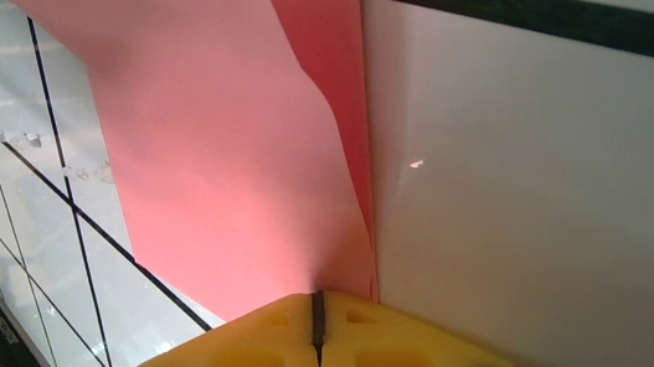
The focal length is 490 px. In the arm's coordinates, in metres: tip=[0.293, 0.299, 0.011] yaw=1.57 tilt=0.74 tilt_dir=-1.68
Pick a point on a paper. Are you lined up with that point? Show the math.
Paper: at (223, 109)
Spot straight below the gripper: (328, 313)
Error right in the picture ~ -0.022 m
Error up in the picture ~ 0.038 m
Picture right, in the arm's axes = (cos(yaw), sin(yaw)) = (cos(1.57), sin(1.57)) = (0.001, 1.000)
Picture up, in the arm's axes = (-sin(yaw), cos(yaw)) = (-1.000, 0.001)
Move = error right * picture right + error up * picture up = -0.022 * (0.001, 1.000) + 0.038 * (-1.000, 0.001) = (-0.038, -0.022) m
Goal = tip + move = (0.293, 0.299) + (-0.038, -0.022) = (0.255, 0.277) m
Distance to move = sqrt((-0.038)**2 + (-0.022)**2) = 0.044 m
Lined up (within 0.02 m)? 0.044 >= 0.02, so no
